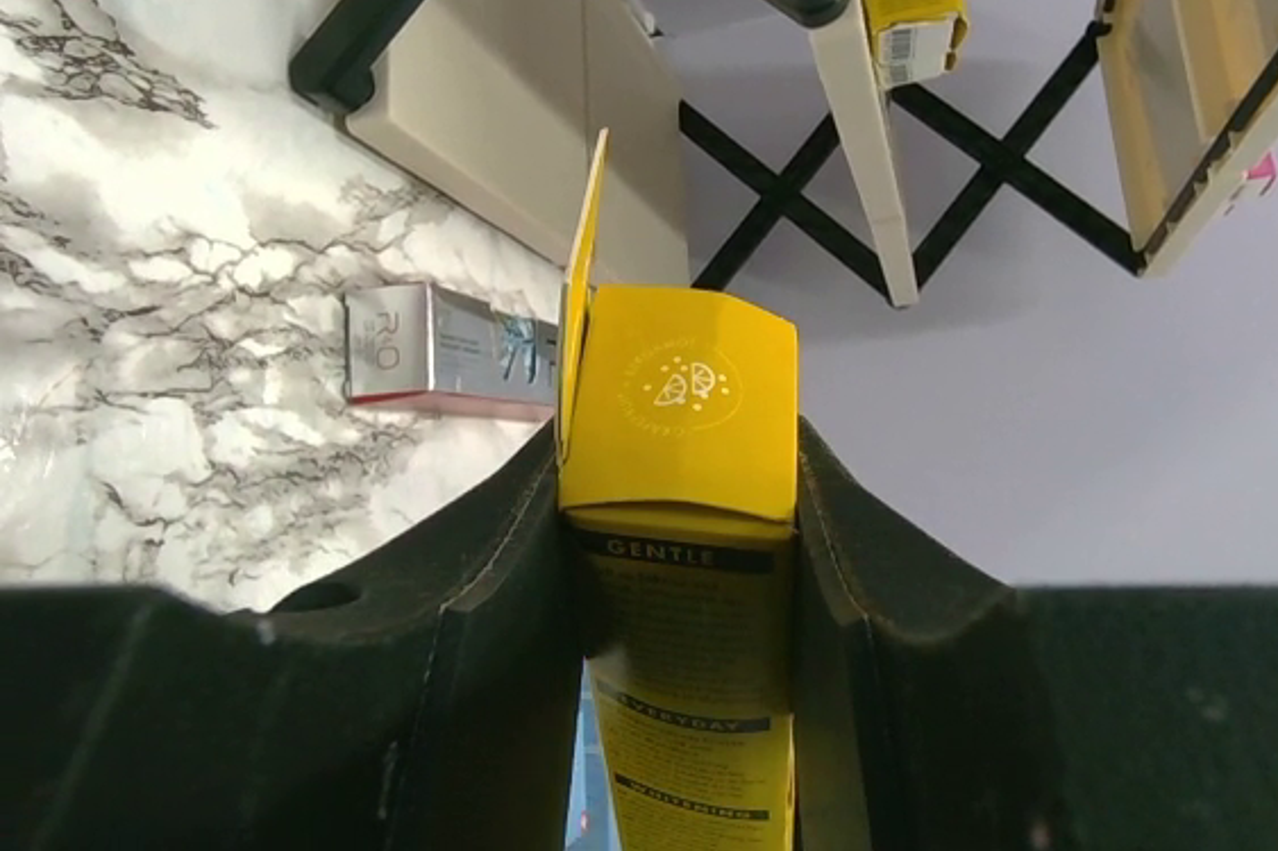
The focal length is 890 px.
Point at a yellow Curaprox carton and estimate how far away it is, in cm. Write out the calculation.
Location: (677, 377)
Endpoints: (561, 494), (795, 494)
Apparent size = 795 - 561 = 234 px
Physical size ≈ 2.9 cm
Distance = focal length · physical size / apparent size = 890 · 2.9 / 234 = 11.0 cm
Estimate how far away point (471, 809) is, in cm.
6.9
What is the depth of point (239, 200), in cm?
33.2
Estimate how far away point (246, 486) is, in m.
0.319
